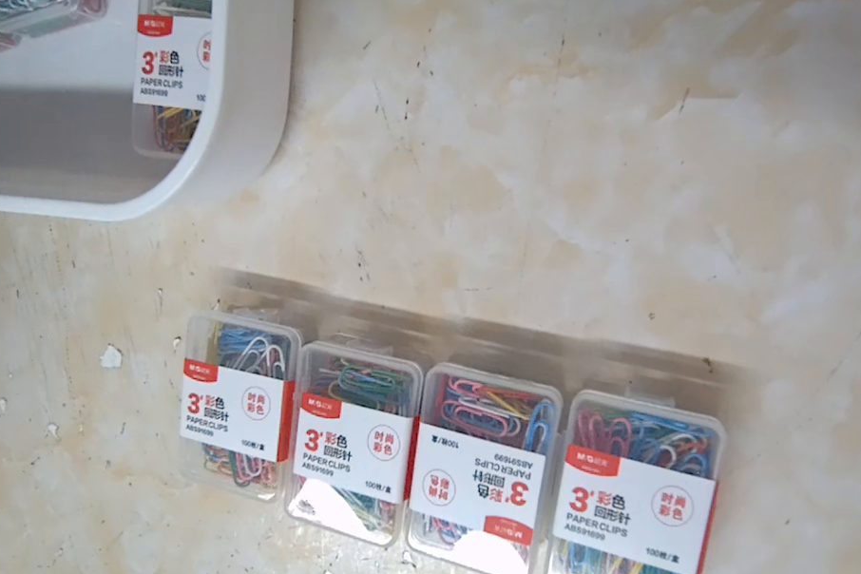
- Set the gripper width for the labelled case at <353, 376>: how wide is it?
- 4.8 centimetres
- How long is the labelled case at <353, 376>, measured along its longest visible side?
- 7.3 centimetres
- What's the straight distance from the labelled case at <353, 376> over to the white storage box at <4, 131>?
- 22.2 centimetres
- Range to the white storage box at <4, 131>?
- 31.7 centimetres
